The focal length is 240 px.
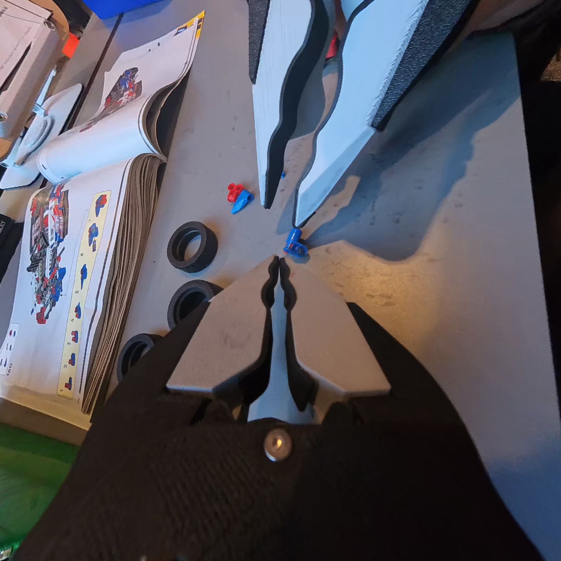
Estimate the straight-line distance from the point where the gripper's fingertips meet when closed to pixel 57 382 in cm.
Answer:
22.8

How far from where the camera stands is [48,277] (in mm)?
243

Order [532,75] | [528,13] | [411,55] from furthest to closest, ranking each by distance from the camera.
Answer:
[532,75] > [528,13] > [411,55]

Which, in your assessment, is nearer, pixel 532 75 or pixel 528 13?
pixel 528 13

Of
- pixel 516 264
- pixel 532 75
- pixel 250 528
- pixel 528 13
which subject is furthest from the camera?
pixel 532 75

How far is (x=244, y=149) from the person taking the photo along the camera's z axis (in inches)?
8.64

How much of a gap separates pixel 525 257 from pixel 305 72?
143 mm

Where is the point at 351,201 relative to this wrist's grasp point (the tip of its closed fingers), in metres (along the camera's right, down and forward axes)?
(0.049, -0.039, 0.009)

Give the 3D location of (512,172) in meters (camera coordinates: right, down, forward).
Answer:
(0.126, -0.059, 0.128)

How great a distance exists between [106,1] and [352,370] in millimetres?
800

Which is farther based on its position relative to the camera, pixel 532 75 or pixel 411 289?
pixel 532 75

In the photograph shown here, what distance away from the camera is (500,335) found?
0.111m

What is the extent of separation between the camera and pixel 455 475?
4.9cm

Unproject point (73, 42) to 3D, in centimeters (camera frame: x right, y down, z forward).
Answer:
(-79.7, -91.8, 90.8)

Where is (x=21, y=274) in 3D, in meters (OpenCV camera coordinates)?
(-0.311, -0.007, 0.282)

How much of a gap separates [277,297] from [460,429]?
118mm

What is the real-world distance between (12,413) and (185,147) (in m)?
0.330

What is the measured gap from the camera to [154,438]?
0.177 feet

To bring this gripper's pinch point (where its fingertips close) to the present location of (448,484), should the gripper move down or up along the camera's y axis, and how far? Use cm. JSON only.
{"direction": "down", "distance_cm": 5.4}

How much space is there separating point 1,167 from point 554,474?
208.4 centimetres

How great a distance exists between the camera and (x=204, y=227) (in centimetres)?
19.1

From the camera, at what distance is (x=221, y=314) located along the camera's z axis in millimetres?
89

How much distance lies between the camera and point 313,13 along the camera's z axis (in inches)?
3.93

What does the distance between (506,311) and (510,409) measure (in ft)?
0.141

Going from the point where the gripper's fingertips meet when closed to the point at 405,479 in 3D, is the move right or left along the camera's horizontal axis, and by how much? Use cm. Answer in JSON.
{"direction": "right", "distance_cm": 2.4}

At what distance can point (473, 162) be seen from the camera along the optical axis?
137 millimetres

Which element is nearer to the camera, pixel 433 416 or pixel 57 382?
pixel 433 416
